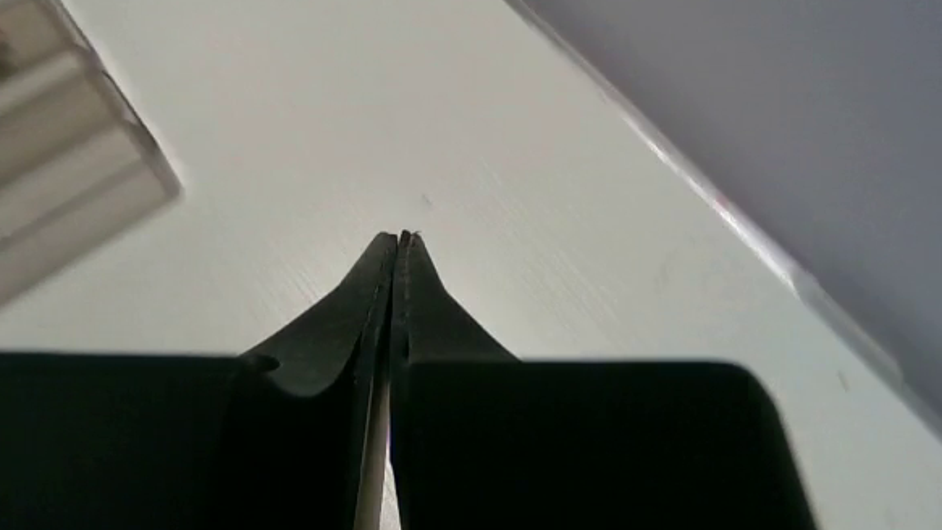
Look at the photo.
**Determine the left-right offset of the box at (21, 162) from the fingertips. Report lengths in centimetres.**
left 27.5 centimetres

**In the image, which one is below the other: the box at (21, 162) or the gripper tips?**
the gripper tips

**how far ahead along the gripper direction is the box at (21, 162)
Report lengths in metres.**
0.200 metres

